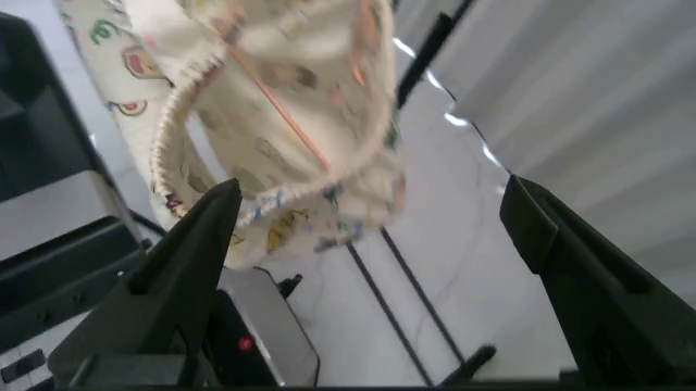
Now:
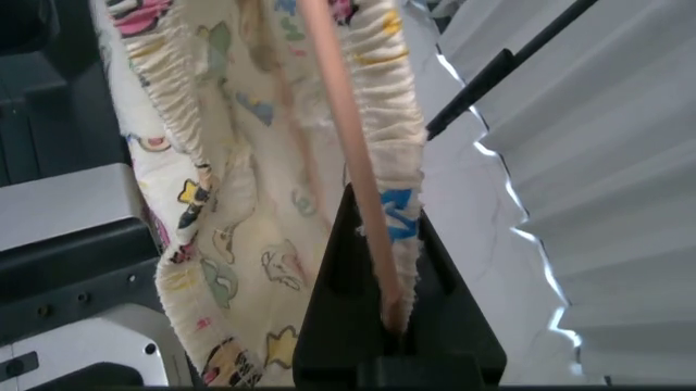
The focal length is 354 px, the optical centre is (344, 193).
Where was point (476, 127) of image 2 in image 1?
[444, 101]
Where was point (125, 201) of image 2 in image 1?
[99, 202]
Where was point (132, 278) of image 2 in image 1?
[119, 273]
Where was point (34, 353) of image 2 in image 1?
[39, 350]
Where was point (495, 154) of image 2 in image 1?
[467, 123]
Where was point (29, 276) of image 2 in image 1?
[23, 285]
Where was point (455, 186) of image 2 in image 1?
[433, 159]
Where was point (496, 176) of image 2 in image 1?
[471, 143]
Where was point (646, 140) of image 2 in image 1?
[600, 77]
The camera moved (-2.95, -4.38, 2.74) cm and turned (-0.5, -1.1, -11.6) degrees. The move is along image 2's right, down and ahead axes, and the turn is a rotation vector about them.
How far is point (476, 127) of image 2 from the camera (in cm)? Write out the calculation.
Match in image 1: (444, 101)
Lens distortion: small
With the camera's turn undone = (444, 101) rotated by (0.5, 1.1, 11.6) degrees = (469, 120)
Parallax in x = 469 − 476 = -7 px, too small to triangulate
Depth by eye ≈ 162.3 cm
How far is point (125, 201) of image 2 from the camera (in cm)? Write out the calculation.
Match in image 1: (99, 202)
Lens distortion: small
With the camera's turn undone = (99, 202) rotated by (0.5, 1.1, 11.6) degrees = (112, 151)
Parallax in y = 151 − 201 = -50 px
Pixels from centre = 151 − 193 = -42 px
Depth = (focal length × move down − pixels from centre × move ahead) ÷ parallax = (354 × (-4.38) − (-42) × 2.74) ÷ (-50) = (-1550.52 − (-115.08)) ÷ (-50) = -1435.44 ÷ (-50) = 28.7 cm
